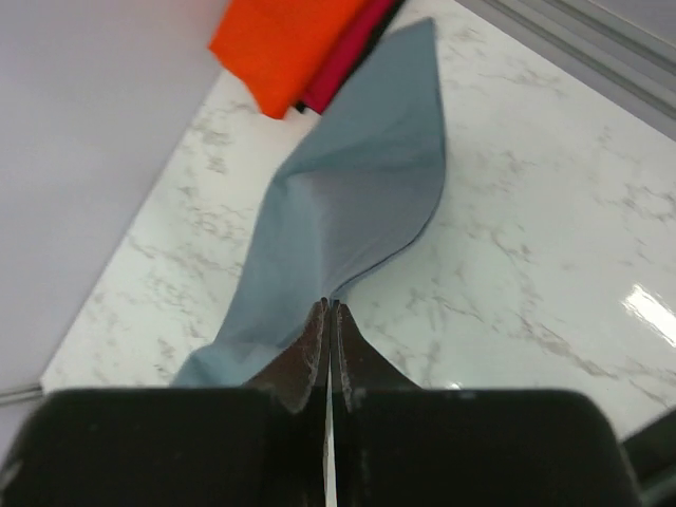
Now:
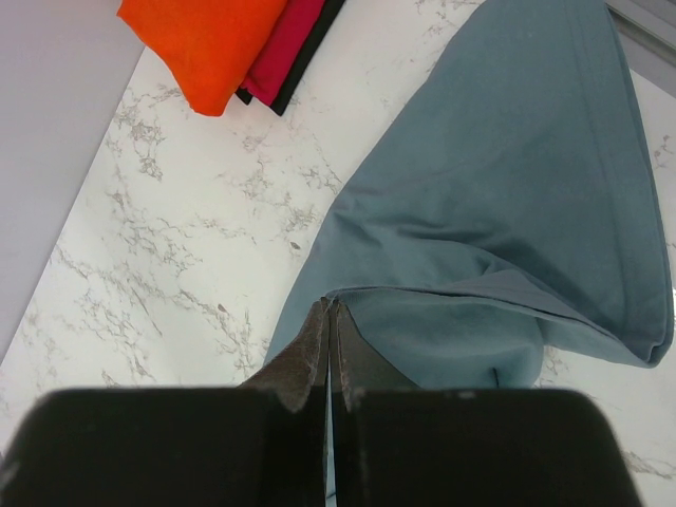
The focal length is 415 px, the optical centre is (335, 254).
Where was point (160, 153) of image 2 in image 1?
[226, 153]
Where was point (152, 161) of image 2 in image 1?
[219, 159]
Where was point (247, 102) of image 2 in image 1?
[301, 112]
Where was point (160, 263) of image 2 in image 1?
[219, 241]
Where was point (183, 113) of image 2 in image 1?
[248, 122]
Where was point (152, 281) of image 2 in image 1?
[211, 257]
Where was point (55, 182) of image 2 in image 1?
[137, 177]
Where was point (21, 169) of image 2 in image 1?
[115, 164]
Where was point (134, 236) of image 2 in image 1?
[198, 220]
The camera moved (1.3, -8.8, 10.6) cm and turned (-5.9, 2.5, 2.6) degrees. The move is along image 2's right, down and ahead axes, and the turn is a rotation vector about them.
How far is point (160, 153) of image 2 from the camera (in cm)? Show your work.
Match in image 1: (226, 153)
Lens distortion: small
Corrected for the turn = (226, 153) rotated by (5.9, -2.5, -2.6) degrees = (197, 111)
Parallax in y = 111 - 153 = -42 px
Pixels from centre = 111 - 254 = -143 px
Depth = (focal length · move down - pixels from centre · move ahead) / parallax = (415 · (-8.8) - (-143) · 10.6) / (-42) = (-3652 - (-1515.8)) / (-42) = -2136.2 / (-42) = 50.9 cm
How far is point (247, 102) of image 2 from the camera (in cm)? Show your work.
Match in image 1: (301, 112)
Lens distortion: small
Corrected for the turn = (301, 112) rotated by (5.9, -2.5, -2.6) degrees = (273, 64)
Parallax in y = 64 - 102 = -38 px
Pixels from centre = 64 - 254 = -190 px
Depth = (focal length · move down - pixels from centre · move ahead) / parallax = (415 · (-8.8) - (-190) · 10.6) / (-38) = (-3652 - (-2014)) / (-38) = -1638 / (-38) = 43.1 cm
